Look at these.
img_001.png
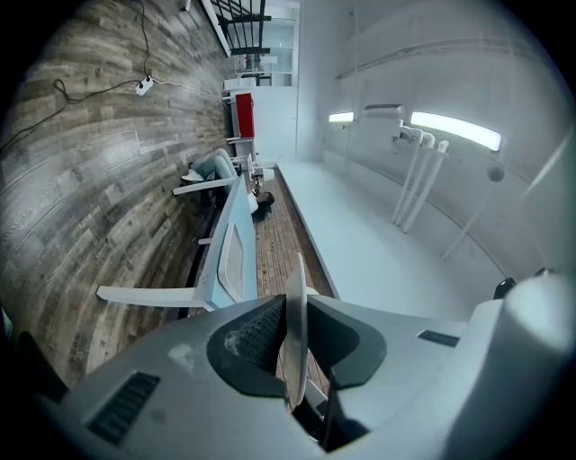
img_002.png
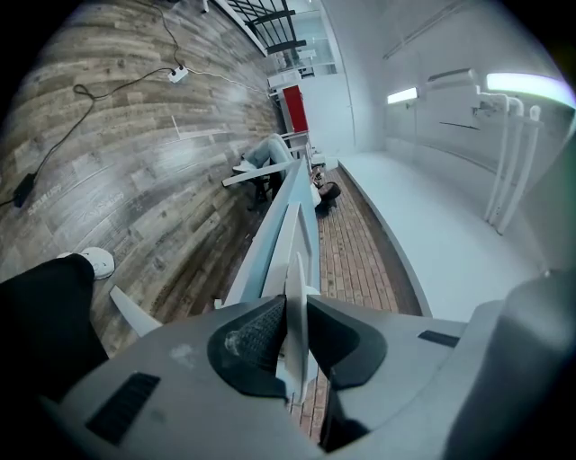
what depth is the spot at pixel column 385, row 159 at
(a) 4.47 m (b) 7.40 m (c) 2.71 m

c

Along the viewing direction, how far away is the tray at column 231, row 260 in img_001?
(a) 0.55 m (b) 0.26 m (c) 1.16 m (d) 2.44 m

a

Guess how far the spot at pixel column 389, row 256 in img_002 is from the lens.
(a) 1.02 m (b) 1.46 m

a

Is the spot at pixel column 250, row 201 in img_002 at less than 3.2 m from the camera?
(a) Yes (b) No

a

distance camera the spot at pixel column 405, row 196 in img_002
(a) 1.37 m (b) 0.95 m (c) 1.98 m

a

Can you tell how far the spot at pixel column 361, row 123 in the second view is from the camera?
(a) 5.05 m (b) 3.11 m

b

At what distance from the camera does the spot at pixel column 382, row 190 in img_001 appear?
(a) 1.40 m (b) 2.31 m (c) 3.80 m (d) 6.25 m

b

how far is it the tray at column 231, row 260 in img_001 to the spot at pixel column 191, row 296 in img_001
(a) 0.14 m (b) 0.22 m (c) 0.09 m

b

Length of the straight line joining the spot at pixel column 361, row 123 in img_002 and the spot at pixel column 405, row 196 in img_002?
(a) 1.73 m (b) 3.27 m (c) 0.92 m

b

